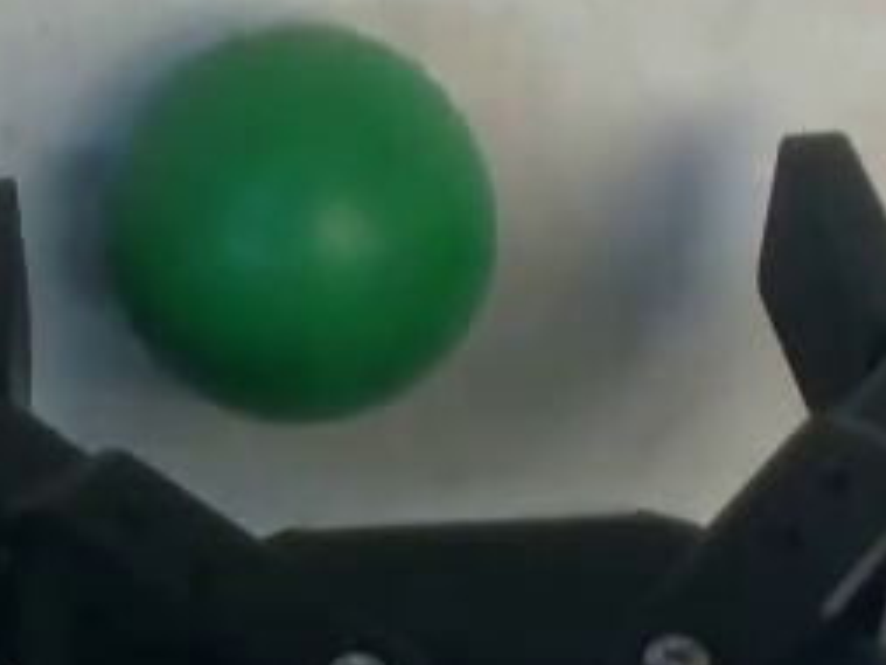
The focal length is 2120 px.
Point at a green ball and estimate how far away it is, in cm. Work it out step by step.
Pixel: (299, 208)
Opposite edges: (211, 49), (385, 396)
Size in pixels = sqrt((385 - 211)^2 + (396 - 49)^2) = 388 px
Real size: about 4.2 cm
Distance from the camera = focal length * real size / size in pixels = 2120 * 4.2 / 388 = 22.9 cm
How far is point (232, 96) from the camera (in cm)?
22.4
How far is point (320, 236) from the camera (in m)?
0.22
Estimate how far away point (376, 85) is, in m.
0.22
